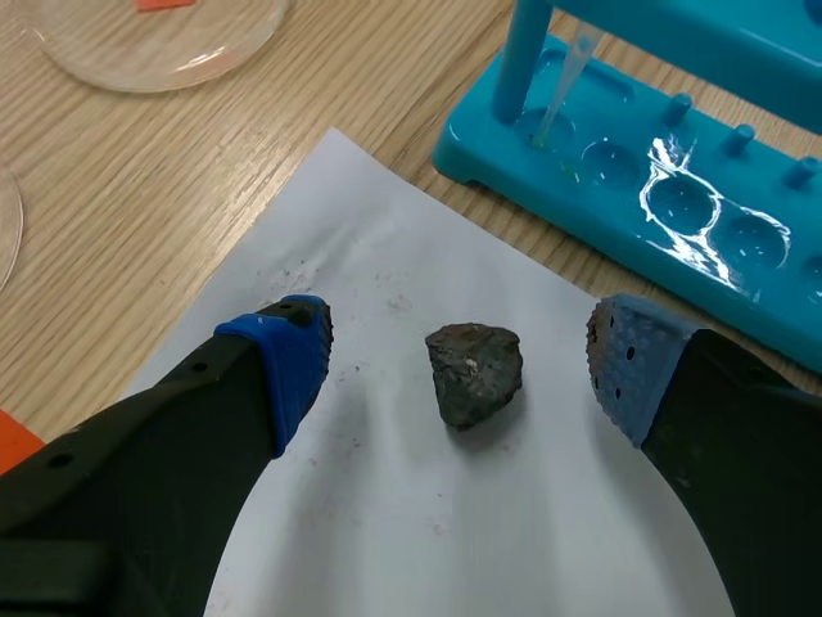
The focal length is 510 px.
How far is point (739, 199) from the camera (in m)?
0.141
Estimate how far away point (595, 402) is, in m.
0.133
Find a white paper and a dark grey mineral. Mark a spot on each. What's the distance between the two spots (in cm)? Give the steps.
White paper: at (385, 516), depth ≈ 12.3 cm
Dark grey mineral: at (474, 372), depth ≈ 12.4 cm
Difference in the image plane ≈ 4.1 cm
Depth difference = 12.4 - 12.3 = 0.1 cm
Distance = sqrt(difference in the image plane^2 + depth difference^2) = sqrt(4.1^2 + 0.1^2) = 4.1 cm
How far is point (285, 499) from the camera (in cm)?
12.3
